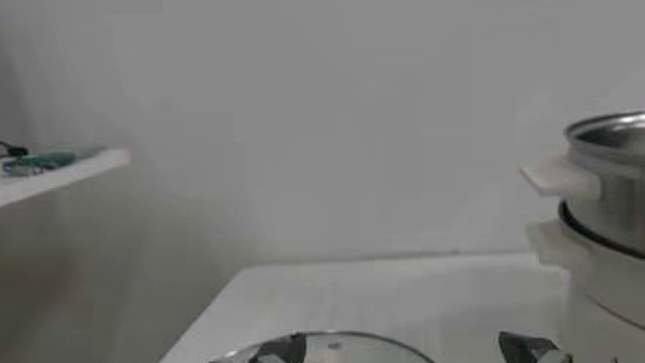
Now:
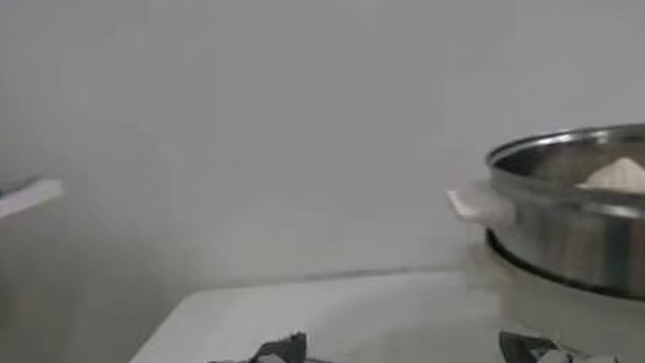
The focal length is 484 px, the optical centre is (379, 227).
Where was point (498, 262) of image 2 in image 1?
[576, 239]
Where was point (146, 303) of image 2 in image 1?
[200, 276]
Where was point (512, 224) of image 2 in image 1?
[596, 197]
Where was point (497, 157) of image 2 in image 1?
[577, 132]
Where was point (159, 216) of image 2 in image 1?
[217, 191]
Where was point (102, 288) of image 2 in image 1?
[159, 260]
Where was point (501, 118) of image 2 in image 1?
[568, 100]
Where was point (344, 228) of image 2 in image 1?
[399, 209]
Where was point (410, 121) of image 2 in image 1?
[472, 101]
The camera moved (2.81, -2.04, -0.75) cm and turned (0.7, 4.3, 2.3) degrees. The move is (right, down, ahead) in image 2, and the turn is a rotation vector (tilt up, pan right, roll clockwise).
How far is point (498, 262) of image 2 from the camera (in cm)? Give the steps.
Match in image 1: (576, 239)
Lens distortion: small
Without the rotation = (576, 239) rotated by (-0.7, -4.3, -2.3) degrees = (535, 238)
Parallax in x = 535 − 498 = 37 px
Pixels from centre = 535 − 379 = 156 px
Depth = (focal length × move right − pixels from centre × move ahead) / parallax = (484 × 2.81 − 156 × (-0.75)) / 37 = (1360.04 − (-117)) / 37 = 1477.04 / 37 = 39.9 cm
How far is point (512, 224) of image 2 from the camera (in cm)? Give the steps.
Match in image 1: (596, 197)
Lens distortion: small
Without the rotation = (596, 197) rotated by (-0.7, -4.3, -2.3) degrees = (552, 196)
Parallax in x = 552 − 512 = 40 px
Pixels from centre = 552 − 379 = 173 px
Depth = (focal length × move right − pixels from centre × move ahead) / parallax = (484 × 2.81 − 173 × (-0.75)) / 40 = (1360.04 − (-129.75)) / 40 = 1489.79 / 40 = 37.2 cm
